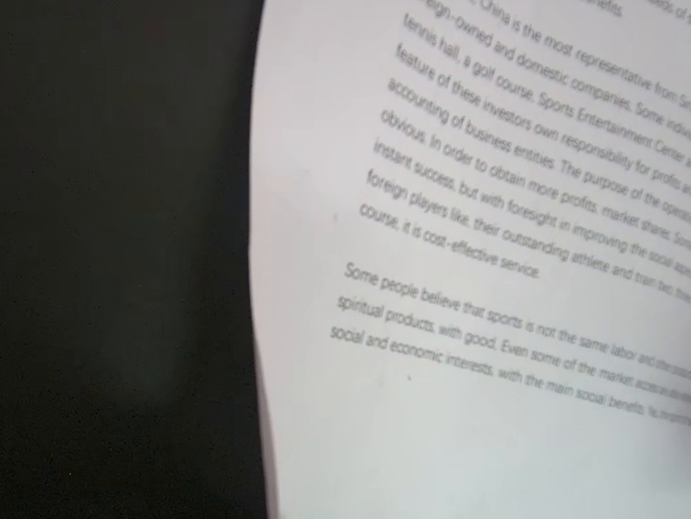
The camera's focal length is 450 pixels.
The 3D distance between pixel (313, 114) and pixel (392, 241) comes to 3 centimetres.
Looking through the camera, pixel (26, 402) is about 6 centimetres away.
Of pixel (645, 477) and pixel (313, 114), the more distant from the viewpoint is pixel (645, 477).
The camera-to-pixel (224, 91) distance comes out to 8 centimetres.
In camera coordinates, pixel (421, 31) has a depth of 10 centimetres.
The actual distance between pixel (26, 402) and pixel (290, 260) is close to 5 centimetres.
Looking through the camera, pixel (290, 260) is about 9 centimetres away.
